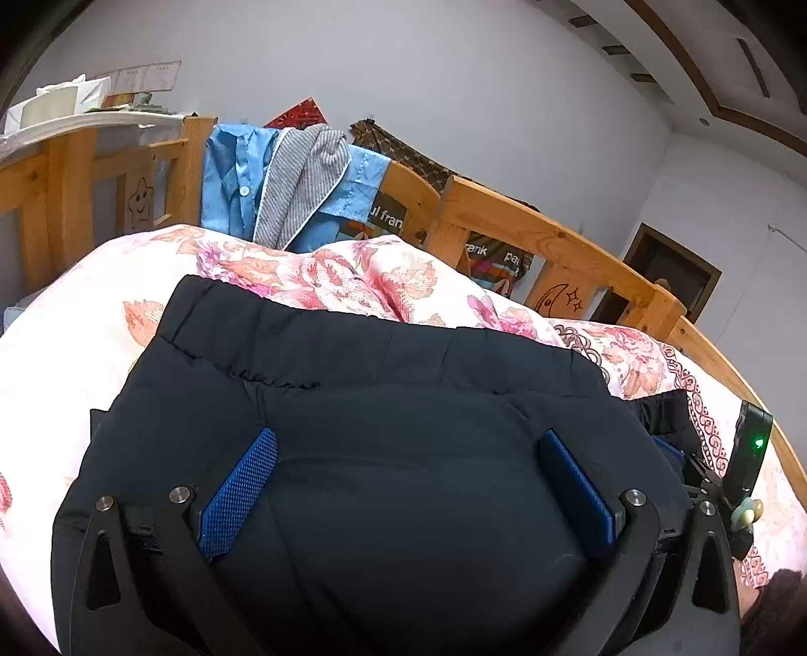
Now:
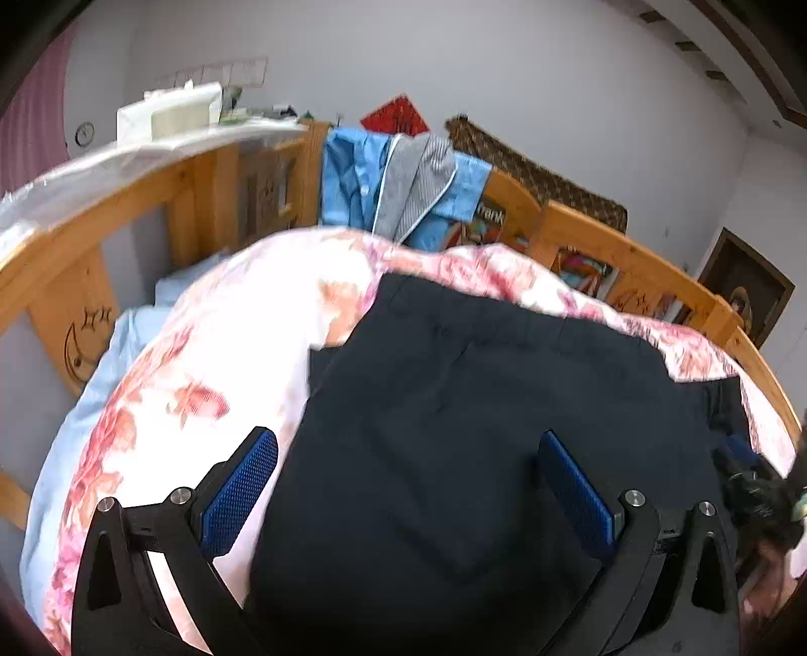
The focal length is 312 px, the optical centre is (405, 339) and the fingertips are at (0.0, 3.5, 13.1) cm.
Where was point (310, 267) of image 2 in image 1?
[121, 282]
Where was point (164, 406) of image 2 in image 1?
out of view
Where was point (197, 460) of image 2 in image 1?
out of view
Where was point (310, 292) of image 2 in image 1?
[109, 319]
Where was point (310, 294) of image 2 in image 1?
[107, 322]
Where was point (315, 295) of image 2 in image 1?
[113, 323]
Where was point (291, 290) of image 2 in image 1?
[86, 316]
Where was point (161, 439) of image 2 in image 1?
out of view
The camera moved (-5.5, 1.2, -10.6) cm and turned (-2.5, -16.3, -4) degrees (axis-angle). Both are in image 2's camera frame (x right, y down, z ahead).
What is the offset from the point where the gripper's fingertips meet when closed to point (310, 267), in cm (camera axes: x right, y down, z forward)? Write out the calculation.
Match in image 1: (121, 282)
Lens distortion: too large to triangulate
Depth ≈ 29.7 cm
Right of the camera ≈ -9.5 cm
Down from the camera ≈ -7.3 cm
Offset = (right, down, depth) − fingertips = (-9.5, -7.3, 29.7) − (0.0, 3.5, 13.1) = (-9.5, -10.8, 16.6) cm
Between the fingers? no
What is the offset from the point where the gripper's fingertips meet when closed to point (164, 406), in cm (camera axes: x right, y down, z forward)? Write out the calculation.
Match in image 1: out of view, so can't triangulate
Depth ≈ 16.4 cm
Right of the camera ≈ -16.7 cm
Down from the camera ≈ 4.6 cm
Offset = (right, down, depth) − fingertips = (-16.7, 4.6, 16.4) − (0.0, 3.5, 13.1) = (-16.7, 1.1, 3.3) cm
Between the fingers? no
